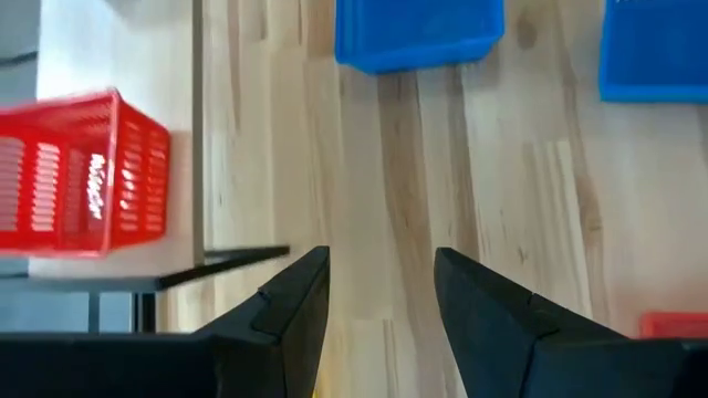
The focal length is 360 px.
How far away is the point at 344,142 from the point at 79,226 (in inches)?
10.47

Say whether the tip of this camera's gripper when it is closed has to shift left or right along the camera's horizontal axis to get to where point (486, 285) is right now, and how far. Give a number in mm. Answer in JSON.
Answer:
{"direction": "right", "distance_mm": 18}

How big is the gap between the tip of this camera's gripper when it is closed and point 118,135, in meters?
0.222

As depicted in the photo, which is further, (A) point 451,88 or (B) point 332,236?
(B) point 332,236

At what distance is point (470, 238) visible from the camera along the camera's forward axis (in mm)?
351

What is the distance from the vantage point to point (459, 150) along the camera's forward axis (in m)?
0.361

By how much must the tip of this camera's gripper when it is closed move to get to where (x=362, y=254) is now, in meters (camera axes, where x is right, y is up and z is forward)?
(-0.004, -0.037, 0.276)

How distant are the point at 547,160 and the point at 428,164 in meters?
0.110

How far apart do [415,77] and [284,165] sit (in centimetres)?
17.8

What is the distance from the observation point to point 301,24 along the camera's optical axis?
43.6cm

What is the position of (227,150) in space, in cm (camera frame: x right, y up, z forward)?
(-16.4, 6.6, 45.5)

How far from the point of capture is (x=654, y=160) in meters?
0.306

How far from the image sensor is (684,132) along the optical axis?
0.987 ft

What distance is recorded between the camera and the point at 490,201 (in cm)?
34.7

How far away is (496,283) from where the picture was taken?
7.9cm

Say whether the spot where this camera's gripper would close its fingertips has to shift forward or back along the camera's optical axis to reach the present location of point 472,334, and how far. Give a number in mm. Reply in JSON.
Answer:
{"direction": "back", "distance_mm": 29}

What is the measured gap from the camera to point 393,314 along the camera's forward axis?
14.53 inches

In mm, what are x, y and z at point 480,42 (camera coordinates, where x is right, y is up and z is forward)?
(109, 140, 312)

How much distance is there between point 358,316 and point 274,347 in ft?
1.121

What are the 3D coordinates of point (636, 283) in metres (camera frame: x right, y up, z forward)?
(0.240, -0.069, 0.303)

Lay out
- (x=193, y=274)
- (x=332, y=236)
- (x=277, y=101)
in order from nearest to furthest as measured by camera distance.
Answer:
(x=193, y=274), (x=332, y=236), (x=277, y=101)

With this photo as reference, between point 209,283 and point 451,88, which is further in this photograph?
point 209,283

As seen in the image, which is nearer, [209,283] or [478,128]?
[478,128]

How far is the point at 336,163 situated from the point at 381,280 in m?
0.138

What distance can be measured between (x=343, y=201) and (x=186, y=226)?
169 mm

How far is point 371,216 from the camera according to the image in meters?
0.386

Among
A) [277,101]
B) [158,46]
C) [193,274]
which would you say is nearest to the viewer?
[193,274]
